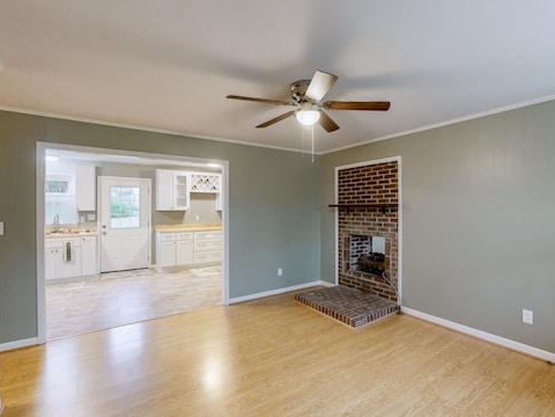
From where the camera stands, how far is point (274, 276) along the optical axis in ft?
15.2

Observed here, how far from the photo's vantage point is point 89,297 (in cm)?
468

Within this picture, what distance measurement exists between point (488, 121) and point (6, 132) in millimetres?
4830

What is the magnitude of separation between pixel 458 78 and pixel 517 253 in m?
1.79

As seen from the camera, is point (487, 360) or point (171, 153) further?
point (171, 153)

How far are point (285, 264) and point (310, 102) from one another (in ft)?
10.1

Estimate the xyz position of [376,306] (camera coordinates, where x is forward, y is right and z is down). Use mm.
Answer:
(3641, 1299, 1269)

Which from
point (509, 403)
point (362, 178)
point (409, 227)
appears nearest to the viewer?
point (509, 403)

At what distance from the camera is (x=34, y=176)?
3174mm

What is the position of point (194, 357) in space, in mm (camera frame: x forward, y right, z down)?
(2741, -744, 1371)

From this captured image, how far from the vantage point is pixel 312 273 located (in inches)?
197

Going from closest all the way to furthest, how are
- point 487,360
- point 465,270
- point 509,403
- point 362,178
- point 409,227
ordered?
point 509,403 → point 487,360 → point 465,270 → point 409,227 → point 362,178

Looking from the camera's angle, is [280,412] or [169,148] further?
[169,148]

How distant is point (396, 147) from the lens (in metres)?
3.75

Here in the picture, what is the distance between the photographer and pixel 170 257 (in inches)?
253

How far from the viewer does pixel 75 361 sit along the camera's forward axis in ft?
9.02

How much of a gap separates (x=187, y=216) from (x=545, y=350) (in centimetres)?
672

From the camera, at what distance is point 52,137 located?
3.25 metres

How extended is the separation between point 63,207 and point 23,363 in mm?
4263

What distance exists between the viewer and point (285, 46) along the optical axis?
1789 mm

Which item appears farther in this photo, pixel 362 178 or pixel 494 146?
pixel 362 178

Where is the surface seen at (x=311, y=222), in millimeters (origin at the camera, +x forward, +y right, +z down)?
(5007, 621, 254)

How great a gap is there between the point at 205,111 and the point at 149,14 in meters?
1.48
